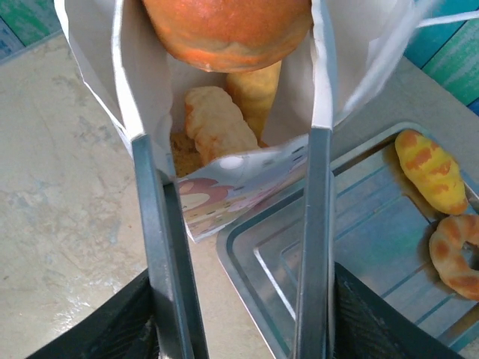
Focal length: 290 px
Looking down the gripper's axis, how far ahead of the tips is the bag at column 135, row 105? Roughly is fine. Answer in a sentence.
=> To be level with the bag at column 135, row 105, the gripper must still advance 1in.
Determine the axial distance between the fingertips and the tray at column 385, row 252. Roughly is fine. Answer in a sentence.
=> Projected onto the approach axis, the distance from the fingertips to the tray comes to 9in.
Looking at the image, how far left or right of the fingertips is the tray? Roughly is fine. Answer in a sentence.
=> Lining my fingers up with the tray takes a sideways move of 7in right.
